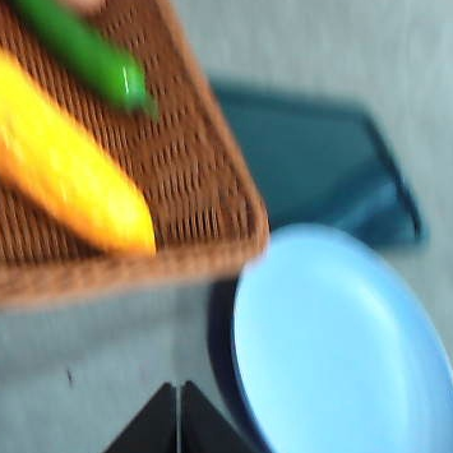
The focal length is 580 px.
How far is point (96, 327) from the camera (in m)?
0.322
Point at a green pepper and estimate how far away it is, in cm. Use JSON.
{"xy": [102, 65], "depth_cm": 35.6}
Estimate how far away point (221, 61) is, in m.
0.503
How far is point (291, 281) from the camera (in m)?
0.420
